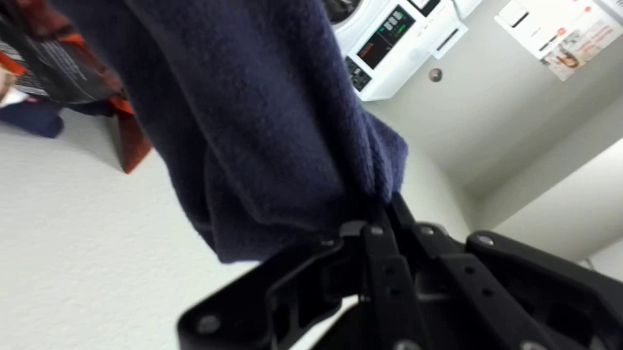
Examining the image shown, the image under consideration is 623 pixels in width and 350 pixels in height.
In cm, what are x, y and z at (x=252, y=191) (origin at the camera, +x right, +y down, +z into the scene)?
(-2.5, 0.6, 14.7)

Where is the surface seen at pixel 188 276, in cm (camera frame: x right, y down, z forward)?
(-25.8, 20.7, 73.7)

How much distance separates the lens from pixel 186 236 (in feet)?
2.61

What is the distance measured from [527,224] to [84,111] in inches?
73.15

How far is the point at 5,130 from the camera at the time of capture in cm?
68.4

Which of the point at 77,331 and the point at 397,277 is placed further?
the point at 77,331

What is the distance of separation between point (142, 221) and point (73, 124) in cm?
28.0

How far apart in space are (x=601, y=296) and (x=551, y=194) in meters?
1.89

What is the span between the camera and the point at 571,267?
105 mm

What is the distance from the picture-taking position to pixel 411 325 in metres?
0.07

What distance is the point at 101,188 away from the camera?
73.9 centimetres

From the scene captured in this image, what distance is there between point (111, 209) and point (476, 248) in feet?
2.50

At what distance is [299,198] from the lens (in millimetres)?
152

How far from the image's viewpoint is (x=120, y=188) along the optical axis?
30.27 inches

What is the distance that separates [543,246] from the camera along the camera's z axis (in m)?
1.75

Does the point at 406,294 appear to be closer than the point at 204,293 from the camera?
Yes

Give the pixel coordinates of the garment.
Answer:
[257,121]
